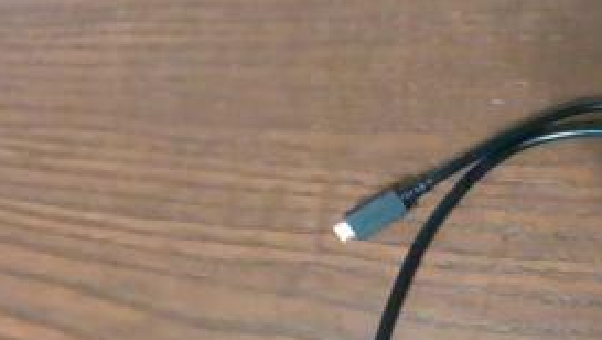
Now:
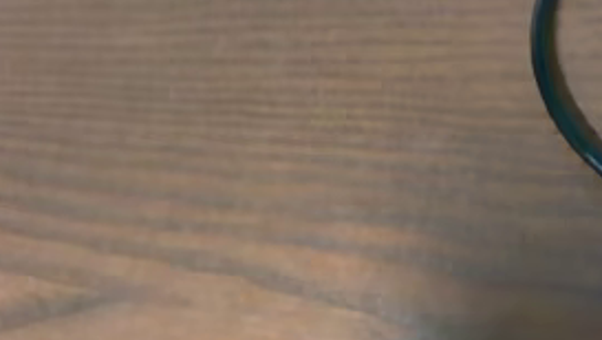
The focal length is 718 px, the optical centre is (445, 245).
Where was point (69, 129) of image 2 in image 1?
out of view
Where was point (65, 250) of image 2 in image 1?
out of view
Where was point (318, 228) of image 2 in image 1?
out of view
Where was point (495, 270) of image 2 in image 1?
out of view
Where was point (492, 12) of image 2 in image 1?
out of view
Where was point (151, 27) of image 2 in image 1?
out of view
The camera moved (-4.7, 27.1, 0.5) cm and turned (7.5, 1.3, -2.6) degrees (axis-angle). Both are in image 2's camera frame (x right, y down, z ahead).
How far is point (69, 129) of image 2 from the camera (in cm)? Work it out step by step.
In image 1: out of view, so can't triangulate
Estimated depth ≈ 22.7 cm
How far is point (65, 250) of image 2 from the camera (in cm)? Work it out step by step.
In image 1: out of view, so can't triangulate
Estimated depth ≈ 21.5 cm
